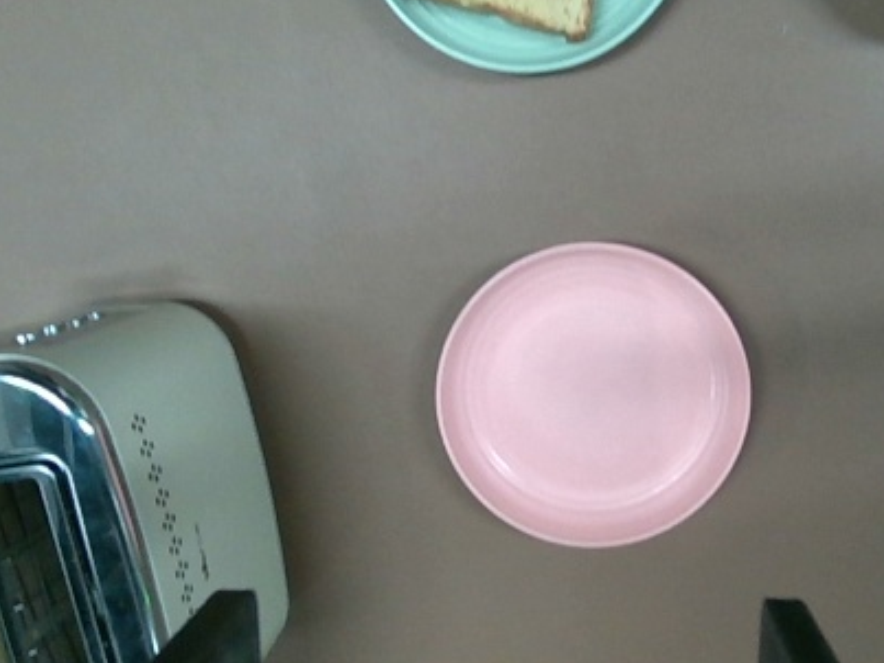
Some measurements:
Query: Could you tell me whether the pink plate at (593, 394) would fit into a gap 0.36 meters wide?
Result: yes
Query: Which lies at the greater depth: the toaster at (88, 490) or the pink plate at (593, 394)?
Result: The pink plate lies farther out.
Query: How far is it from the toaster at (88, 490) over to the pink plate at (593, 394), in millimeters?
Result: 291 millimeters
